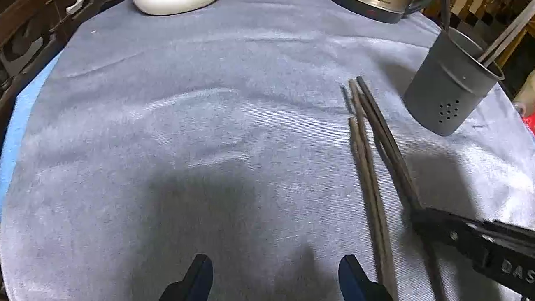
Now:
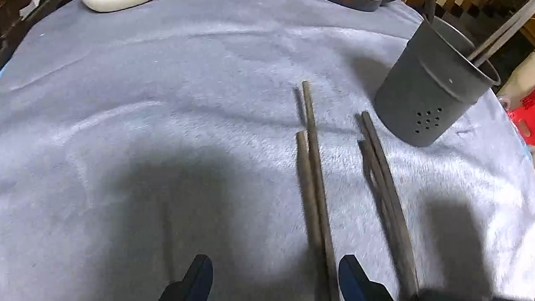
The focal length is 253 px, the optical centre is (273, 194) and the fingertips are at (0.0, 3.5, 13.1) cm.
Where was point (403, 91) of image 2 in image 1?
[427, 89]
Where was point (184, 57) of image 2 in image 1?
[246, 57]
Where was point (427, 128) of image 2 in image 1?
[448, 118]
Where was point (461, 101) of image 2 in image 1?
[474, 94]
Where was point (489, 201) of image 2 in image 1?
[503, 184]
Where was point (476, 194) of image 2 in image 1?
[492, 177]
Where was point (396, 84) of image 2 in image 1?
[421, 84]
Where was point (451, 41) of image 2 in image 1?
[464, 48]
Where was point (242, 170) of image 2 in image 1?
[308, 145]
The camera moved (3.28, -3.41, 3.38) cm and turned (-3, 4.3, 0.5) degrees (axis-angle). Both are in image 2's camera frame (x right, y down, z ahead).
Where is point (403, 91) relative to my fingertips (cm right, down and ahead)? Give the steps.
In image 1: (427, 89)
Lens distortion: too large to triangulate
Estimated depth ≈ 17.4 cm
Right of the camera ≈ 10.6 cm
Down from the camera ≈ -8.4 cm
Offset = (right, down, depth) − fingertips = (10.6, -8.4, 17.4) − (0.0, 3.5, 13.1) = (10.6, -11.9, 4.3) cm
Between the fingers? no
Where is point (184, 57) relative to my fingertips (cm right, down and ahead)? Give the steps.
In image 1: (246, 57)
Lens distortion: too large to triangulate
Estimated depth ≈ 19.7 cm
Right of the camera ≈ -8.2 cm
Down from the camera ≈ -12.5 cm
Offset = (right, down, depth) − fingertips = (-8.2, -12.5, 19.7) − (0.0, 3.5, 13.1) = (-8.2, -16.0, 6.6) cm
Between the fingers? no
